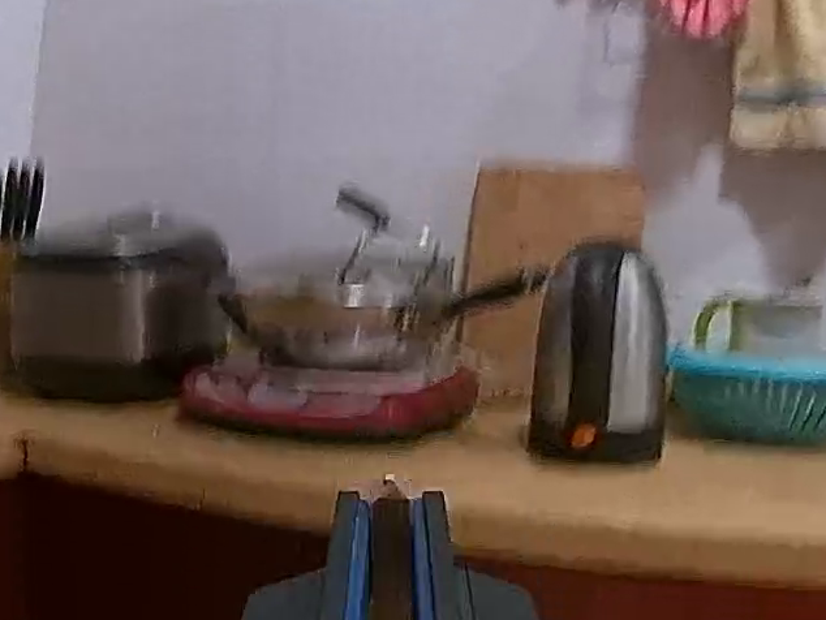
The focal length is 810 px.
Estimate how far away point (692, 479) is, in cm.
75.0
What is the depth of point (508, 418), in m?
1.04
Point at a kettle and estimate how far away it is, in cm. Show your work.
Location: (597, 404)
Endpoints: (594, 462), (604, 242)
Span in pixels = √((604 - 594)² + (462 - 242)²) = 220 px
Actual span ≈ 21.9 cm
Depth = focal length × actual span / span in pixels = 810 × 21.9 / 220 = 80.6 cm
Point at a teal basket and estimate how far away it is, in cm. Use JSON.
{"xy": [749, 399], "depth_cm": 85.8}
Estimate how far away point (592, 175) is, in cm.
115.2
